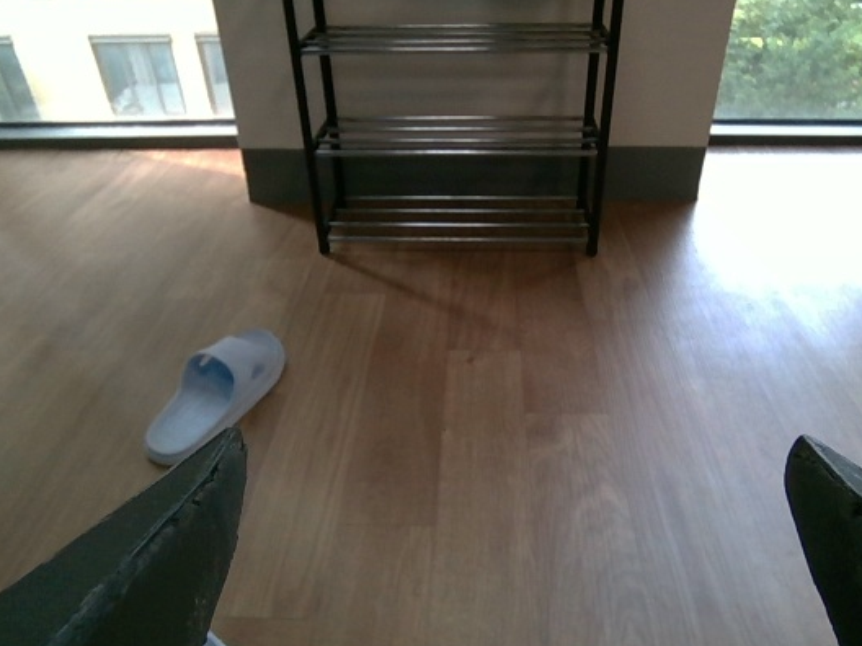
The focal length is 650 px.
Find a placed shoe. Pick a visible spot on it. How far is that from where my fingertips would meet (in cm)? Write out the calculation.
Where the fingertips would meet: pixel (515, 452), depth ≈ 10.0 cm
Placed shoe: pixel (229, 376), depth ≈ 83.9 cm
Forward = object depth - fingertip depth = 83.9 - 10.0 = 73.9 cm
Right of the fingertips ≈ -31.1 cm
Down from the fingertips ≈ 6.8 cm
Distance = √(forward² + right² + down²) = √(73.9² + (-31.1)² + 6.8²) = 80.5 cm
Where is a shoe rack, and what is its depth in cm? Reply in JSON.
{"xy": [457, 217], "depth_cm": 131.1}
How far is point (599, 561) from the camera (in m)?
0.654
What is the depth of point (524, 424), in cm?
81.6
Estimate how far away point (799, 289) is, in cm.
107.7
